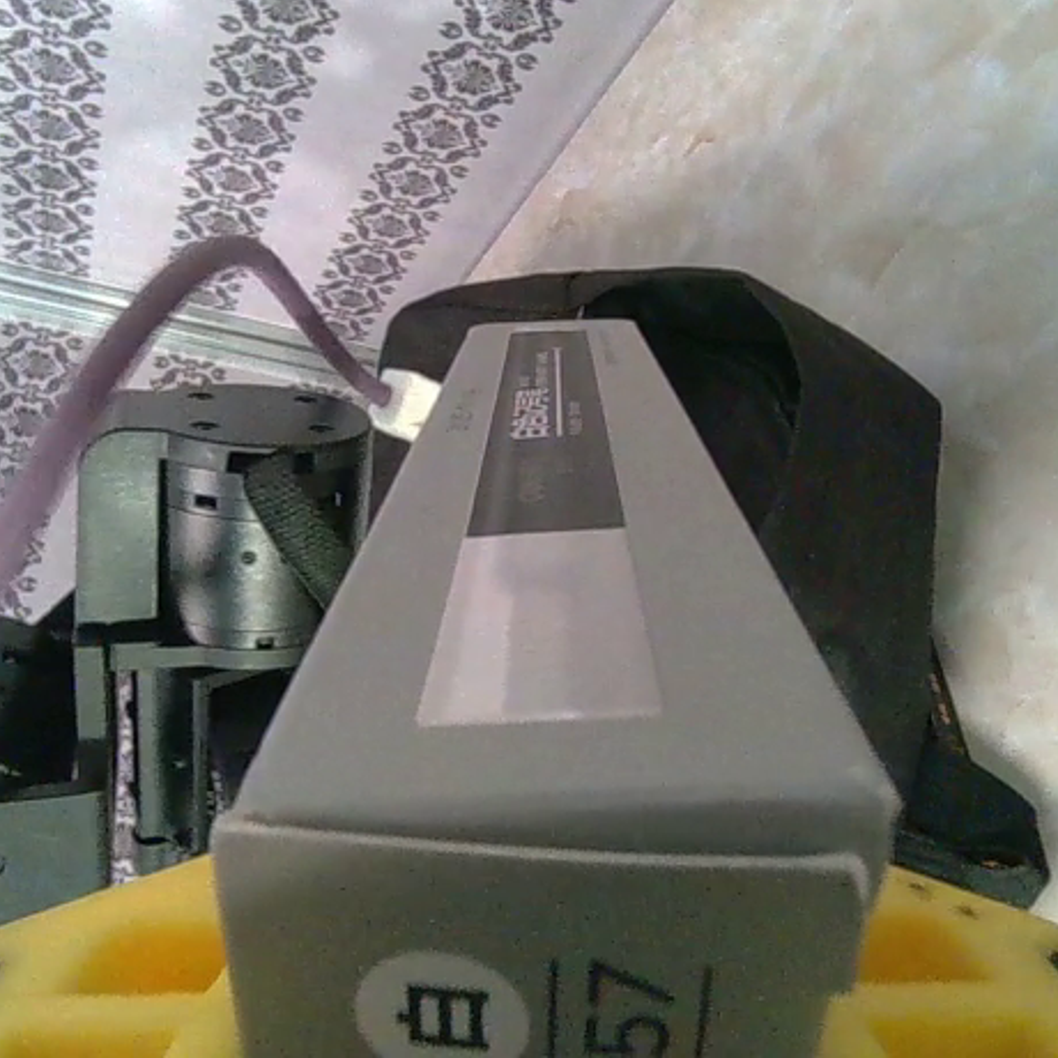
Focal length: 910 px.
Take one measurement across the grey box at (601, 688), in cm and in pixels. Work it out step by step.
Real size ≈ 3.5 cm
Edge pixels: (293, 688), (836, 688)
Size in the image = 836 - 293 = 543 px
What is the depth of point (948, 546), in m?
0.301
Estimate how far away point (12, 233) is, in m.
0.784
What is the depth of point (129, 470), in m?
0.202
